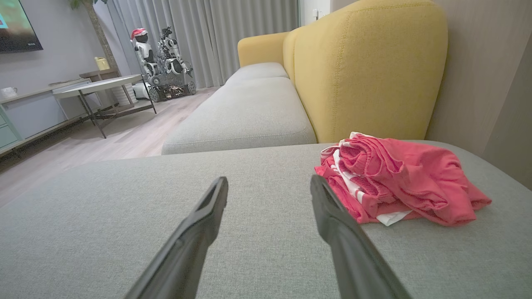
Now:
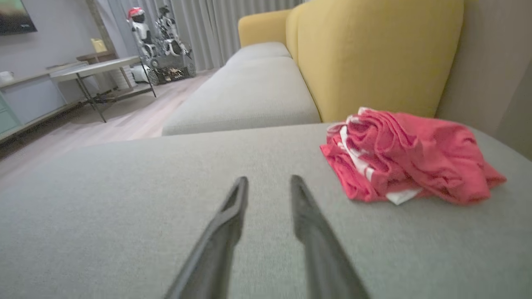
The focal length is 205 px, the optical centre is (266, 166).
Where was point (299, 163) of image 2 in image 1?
[294, 184]
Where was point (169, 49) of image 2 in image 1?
[171, 67]
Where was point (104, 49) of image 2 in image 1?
[107, 67]
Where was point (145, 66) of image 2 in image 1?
[147, 84]
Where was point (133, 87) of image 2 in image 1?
[134, 103]
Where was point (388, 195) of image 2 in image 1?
[378, 217]
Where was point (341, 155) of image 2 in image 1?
[334, 177]
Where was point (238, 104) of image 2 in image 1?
[236, 123]
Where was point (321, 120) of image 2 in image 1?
[317, 140]
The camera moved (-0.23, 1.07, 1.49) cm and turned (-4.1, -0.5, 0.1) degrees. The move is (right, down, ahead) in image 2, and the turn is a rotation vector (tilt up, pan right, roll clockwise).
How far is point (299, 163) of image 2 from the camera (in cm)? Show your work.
Match in image 1: (294, 184)
Lens distortion: small
With the camera's turn undone = (294, 184) rotated by (4.1, 0.5, -0.1) degrees = (296, 169)
Disparity in y = 169 − 163 = 6 px, too small to triangulate
Depth by eye ≈ 34.0 cm
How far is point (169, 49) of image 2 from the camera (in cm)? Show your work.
Match in image 1: (171, 67)
Lens distortion: small
With the camera's turn undone = (171, 67) rotated by (4.1, 0.5, -0.1) degrees = (169, 49)
Disparity in x = 169 − 169 = 0 px, too small to triangulate
Depth by eye ≈ 300.7 cm
